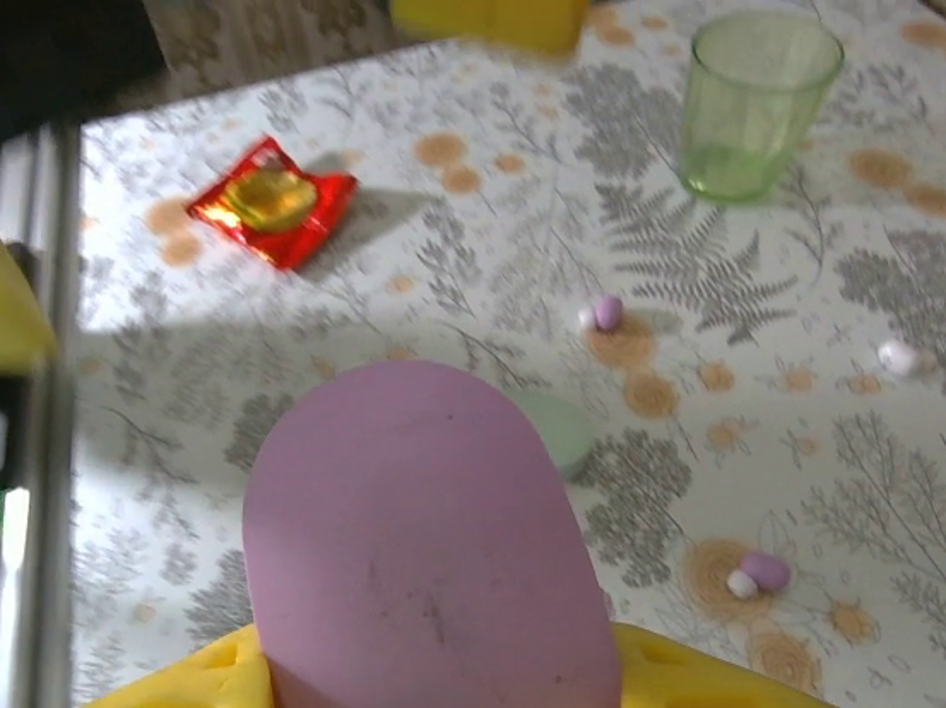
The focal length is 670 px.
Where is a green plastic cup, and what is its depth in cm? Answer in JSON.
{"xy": [763, 69], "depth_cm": 40.7}
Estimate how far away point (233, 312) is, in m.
0.430
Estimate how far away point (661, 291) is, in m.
0.409
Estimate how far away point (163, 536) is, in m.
0.348
